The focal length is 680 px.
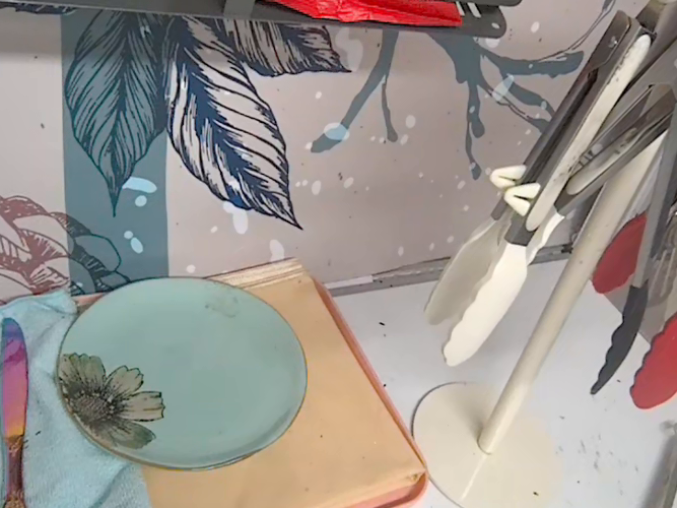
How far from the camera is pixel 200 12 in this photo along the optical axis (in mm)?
364

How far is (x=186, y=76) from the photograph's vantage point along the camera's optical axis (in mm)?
583

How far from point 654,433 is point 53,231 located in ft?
1.97

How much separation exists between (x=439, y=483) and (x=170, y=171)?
0.35 meters

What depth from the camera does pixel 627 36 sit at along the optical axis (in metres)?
0.36

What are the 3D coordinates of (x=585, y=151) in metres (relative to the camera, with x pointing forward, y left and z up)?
(0.398, -0.147, 0.056)

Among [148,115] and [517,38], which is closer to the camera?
[148,115]

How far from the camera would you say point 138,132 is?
23.28 inches

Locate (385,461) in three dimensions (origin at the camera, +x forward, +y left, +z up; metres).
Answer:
(0.559, -0.040, -0.161)

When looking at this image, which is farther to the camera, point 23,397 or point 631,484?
point 631,484

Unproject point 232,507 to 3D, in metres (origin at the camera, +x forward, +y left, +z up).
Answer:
(0.504, 0.076, -0.175)

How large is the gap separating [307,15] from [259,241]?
343mm

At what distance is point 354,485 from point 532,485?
0.17 meters

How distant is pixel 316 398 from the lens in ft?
1.96

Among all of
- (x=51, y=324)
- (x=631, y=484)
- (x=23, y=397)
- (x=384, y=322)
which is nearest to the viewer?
(x=23, y=397)

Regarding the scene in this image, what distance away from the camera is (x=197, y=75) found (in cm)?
58.8

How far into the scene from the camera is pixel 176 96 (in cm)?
59.1

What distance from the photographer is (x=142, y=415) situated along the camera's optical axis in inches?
21.36

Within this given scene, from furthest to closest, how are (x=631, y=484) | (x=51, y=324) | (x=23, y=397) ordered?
(x=631, y=484) → (x=51, y=324) → (x=23, y=397)

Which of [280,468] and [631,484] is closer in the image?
[280,468]

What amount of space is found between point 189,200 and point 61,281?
130 millimetres

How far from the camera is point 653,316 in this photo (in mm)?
423

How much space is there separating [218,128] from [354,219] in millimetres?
197
